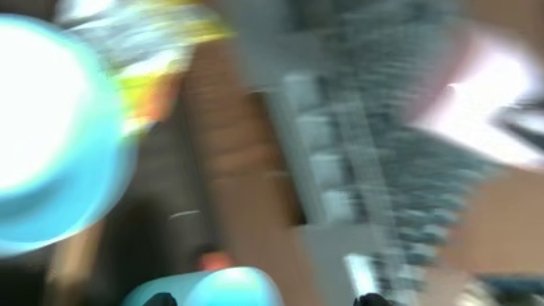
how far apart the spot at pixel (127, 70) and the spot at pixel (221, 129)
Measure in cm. 14.0
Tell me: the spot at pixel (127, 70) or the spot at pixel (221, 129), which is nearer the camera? spot at pixel (127, 70)
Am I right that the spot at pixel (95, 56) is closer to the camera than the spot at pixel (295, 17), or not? yes
